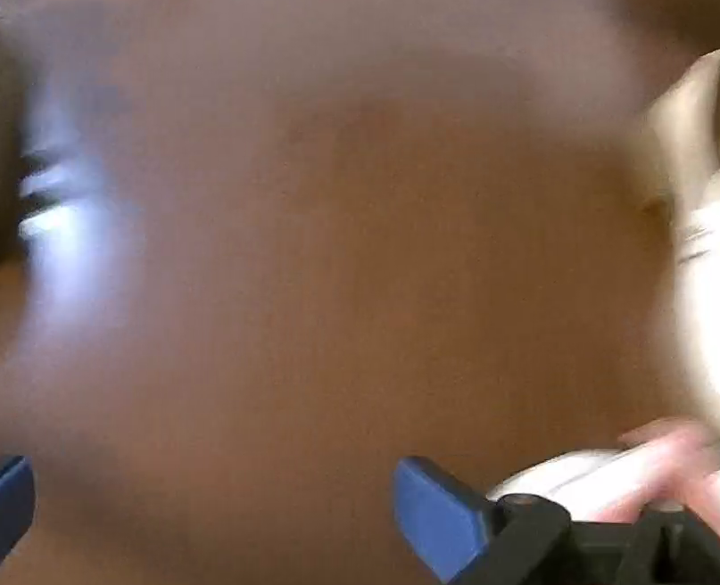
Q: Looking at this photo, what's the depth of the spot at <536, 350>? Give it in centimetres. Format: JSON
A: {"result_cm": 30.1}
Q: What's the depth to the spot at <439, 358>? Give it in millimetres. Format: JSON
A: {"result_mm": 293}
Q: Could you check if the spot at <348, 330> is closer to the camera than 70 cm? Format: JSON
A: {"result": true}
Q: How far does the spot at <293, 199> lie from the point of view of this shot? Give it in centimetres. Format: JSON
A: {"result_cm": 34.1}
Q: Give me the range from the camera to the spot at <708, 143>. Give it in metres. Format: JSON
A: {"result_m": 0.306}
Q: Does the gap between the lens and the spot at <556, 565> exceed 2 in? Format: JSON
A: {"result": true}
